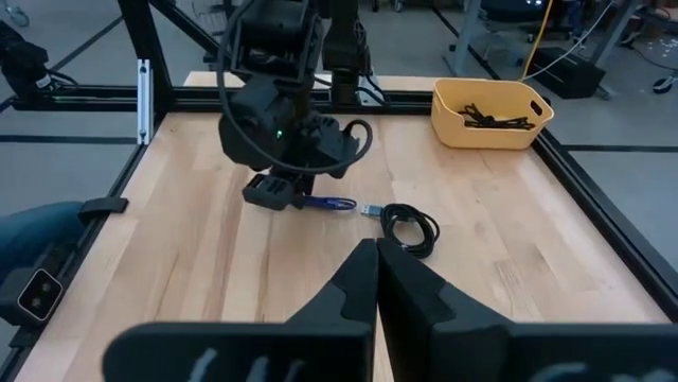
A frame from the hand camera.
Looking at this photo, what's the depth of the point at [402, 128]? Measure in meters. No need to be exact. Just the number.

0.68

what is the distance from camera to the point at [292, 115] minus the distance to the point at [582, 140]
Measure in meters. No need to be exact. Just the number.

-1.84

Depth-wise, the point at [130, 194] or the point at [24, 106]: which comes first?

point at [130, 194]

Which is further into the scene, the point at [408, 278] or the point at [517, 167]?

point at [517, 167]

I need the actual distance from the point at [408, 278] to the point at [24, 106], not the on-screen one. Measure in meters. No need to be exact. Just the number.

0.86

